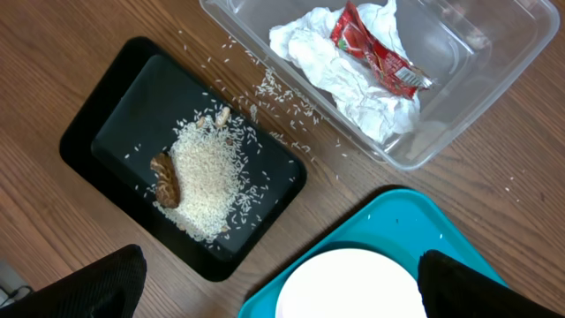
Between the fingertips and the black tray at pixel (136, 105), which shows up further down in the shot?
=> The fingertips.
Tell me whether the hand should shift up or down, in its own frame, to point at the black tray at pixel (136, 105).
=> Down.
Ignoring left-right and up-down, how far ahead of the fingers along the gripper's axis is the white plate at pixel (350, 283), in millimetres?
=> 186 millimetres.
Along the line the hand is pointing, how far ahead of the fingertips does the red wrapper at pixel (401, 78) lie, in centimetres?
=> 23.8 centimetres.
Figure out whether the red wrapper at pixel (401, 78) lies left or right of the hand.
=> Right.
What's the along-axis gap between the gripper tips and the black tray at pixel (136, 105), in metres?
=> 0.300 metres.
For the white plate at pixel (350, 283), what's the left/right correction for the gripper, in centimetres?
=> Right: 8.3 centimetres.
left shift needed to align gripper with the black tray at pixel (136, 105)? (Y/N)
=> Y.
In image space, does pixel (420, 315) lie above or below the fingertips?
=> Below.
